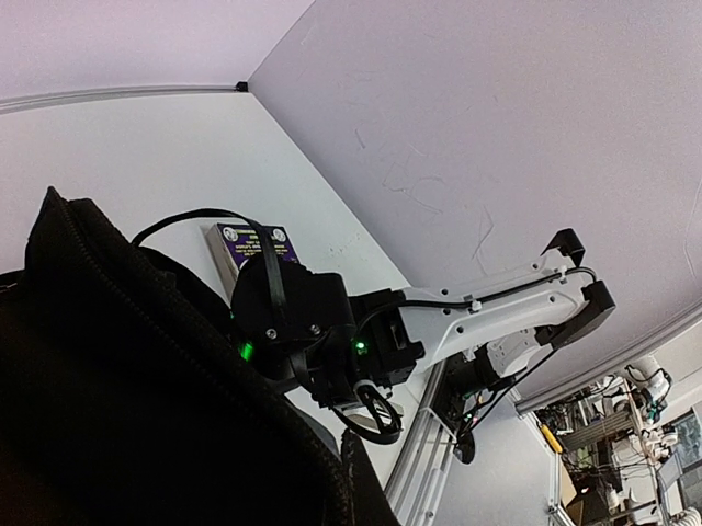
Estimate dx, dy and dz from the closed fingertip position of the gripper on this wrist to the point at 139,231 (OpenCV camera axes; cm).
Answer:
(-24.5, -8.2, 31.4)

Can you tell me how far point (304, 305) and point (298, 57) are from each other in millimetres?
729

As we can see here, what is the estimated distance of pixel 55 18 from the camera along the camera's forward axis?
313 mm

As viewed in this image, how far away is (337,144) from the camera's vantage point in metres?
0.795

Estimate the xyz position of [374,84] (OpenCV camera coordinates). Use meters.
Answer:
(0.068, -0.355, 0.718)

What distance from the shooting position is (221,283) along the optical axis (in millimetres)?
457

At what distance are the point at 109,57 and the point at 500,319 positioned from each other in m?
0.636

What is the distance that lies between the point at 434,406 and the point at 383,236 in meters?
0.384

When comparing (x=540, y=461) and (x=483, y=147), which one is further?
(x=540, y=461)

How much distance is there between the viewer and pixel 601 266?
64.6 cm

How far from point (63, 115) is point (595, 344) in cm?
108.8

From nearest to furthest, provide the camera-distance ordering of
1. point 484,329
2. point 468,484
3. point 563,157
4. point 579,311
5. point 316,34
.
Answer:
point 484,329, point 579,311, point 468,484, point 563,157, point 316,34

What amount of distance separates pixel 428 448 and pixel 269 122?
713 mm

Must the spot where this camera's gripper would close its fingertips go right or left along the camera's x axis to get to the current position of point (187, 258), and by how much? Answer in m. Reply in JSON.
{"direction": "left", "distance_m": 0.192}

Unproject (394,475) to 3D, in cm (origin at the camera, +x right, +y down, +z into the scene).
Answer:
(7.4, 30.7, 46.0)

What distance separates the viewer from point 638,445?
2015 millimetres

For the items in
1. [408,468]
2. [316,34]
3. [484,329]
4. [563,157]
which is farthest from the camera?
[316,34]

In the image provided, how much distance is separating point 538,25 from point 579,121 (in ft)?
0.651

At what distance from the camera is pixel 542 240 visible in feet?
2.251

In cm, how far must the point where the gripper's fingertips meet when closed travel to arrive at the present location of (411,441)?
49.4

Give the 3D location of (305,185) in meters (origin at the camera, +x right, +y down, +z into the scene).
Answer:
(-0.072, -0.140, 0.730)

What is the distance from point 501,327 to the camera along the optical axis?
296mm

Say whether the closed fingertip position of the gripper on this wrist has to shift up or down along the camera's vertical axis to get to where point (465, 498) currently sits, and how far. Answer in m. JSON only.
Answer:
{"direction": "down", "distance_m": 0.355}

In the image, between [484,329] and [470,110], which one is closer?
[484,329]

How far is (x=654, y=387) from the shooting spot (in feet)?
4.769

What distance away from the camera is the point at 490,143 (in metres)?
0.667
